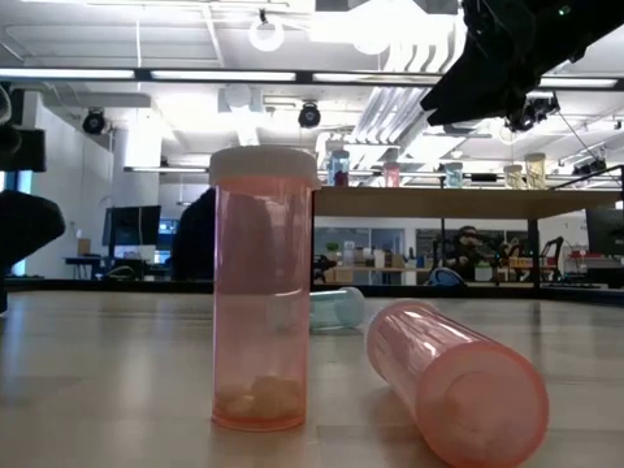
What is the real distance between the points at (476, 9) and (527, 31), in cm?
5.4
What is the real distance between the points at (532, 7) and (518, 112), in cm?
11.4
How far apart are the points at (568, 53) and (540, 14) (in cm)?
4.5
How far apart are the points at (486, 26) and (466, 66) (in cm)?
7.9
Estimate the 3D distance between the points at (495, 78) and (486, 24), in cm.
9.9
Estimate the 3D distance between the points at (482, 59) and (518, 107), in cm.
9.9
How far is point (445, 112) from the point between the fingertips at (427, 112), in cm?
2.7
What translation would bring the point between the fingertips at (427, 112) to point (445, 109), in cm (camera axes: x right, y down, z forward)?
2.4, -0.6, 1.2
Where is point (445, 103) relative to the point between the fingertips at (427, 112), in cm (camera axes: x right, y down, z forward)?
0.8, 0.0, -3.1
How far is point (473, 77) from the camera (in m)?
0.401
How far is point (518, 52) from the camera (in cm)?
34.3
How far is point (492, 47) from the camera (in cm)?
37.6
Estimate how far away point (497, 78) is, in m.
0.381
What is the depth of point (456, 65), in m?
0.406
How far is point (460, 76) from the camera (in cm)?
40.7
